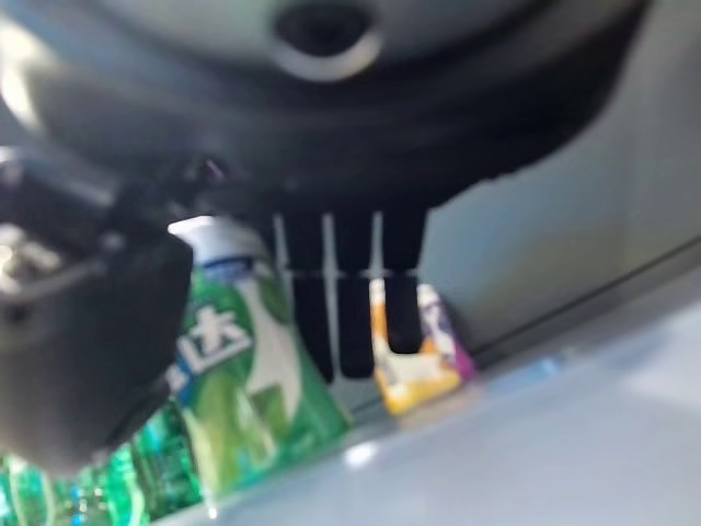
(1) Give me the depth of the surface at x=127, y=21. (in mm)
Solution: 40 mm
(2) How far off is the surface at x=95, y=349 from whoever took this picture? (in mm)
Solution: 49 mm
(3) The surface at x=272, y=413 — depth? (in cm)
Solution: 8 cm
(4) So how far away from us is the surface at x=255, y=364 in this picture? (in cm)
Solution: 8 cm
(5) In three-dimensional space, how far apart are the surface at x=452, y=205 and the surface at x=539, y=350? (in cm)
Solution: 14 cm
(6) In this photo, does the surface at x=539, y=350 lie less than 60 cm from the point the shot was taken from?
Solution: yes
